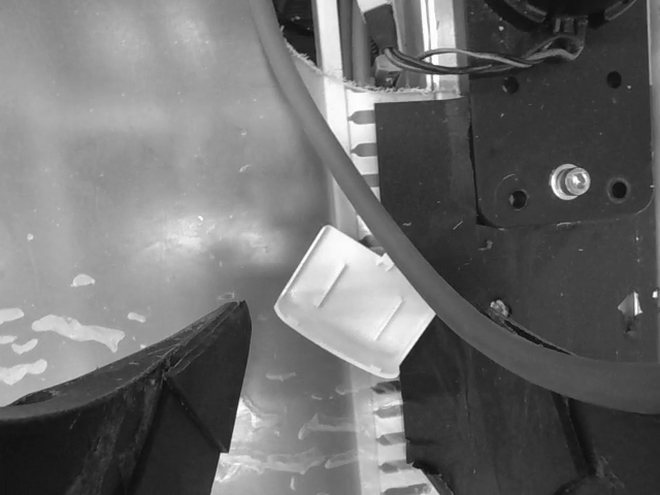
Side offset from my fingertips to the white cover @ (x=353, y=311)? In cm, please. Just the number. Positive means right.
-0.1
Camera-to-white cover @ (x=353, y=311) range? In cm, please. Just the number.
15.4
